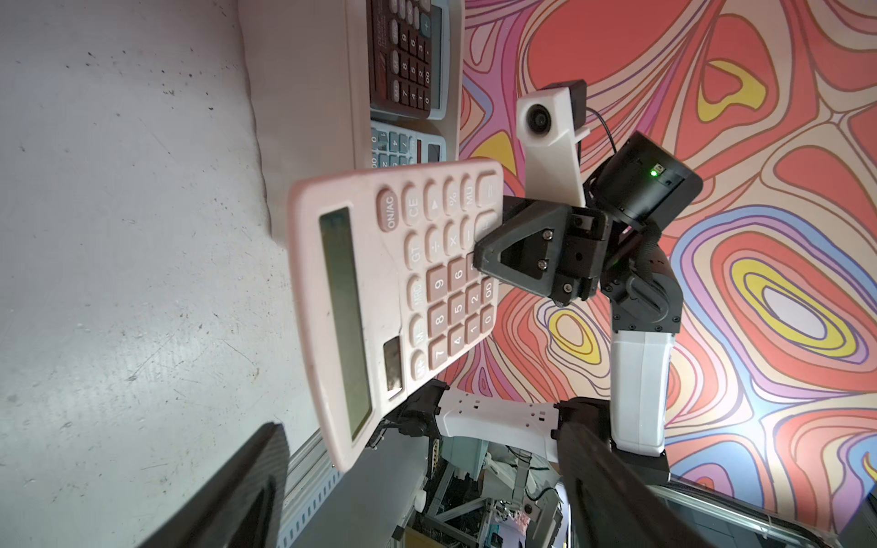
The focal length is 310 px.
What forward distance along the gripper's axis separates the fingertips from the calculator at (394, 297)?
74 millimeters
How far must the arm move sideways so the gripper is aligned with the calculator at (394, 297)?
left by 24 millimeters
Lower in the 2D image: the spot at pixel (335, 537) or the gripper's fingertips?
the spot at pixel (335, 537)
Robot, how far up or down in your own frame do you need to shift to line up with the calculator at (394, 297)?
up by 4 millimeters
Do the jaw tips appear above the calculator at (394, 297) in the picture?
no
